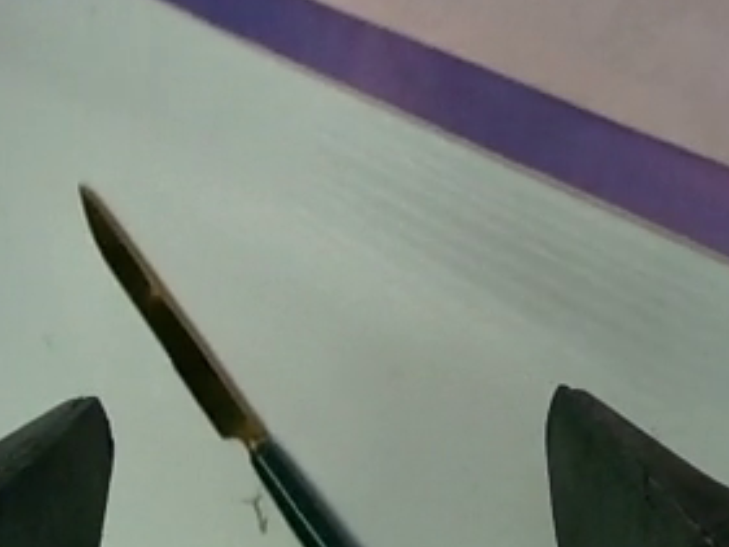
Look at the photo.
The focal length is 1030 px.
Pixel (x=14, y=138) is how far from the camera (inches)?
14.9 in
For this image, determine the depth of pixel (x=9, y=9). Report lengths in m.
0.378 m
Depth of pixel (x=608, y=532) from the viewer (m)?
0.115 m
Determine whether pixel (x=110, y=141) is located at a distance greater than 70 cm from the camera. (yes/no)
No
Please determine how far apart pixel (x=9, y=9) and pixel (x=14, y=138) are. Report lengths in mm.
48 mm
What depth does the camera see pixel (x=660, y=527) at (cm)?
9.5 cm
